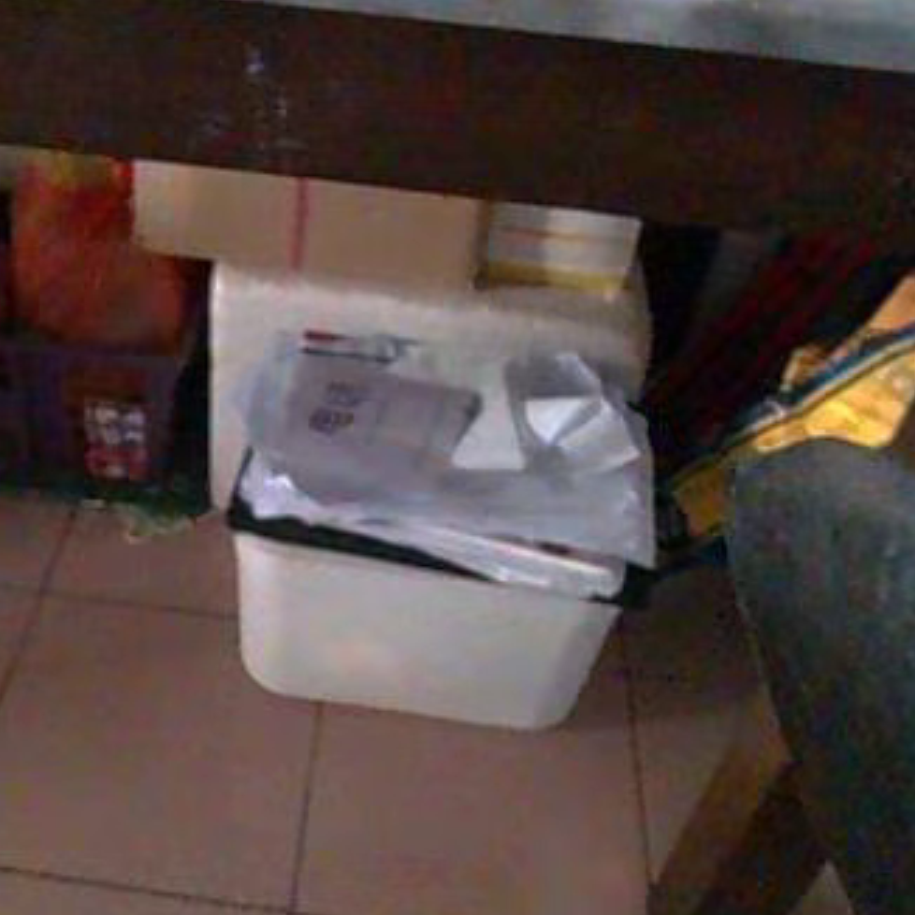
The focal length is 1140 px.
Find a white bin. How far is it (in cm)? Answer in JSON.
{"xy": [338, 627], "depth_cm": 91.6}
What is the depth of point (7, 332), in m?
1.06
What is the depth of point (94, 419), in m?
1.11
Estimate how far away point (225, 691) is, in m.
1.00
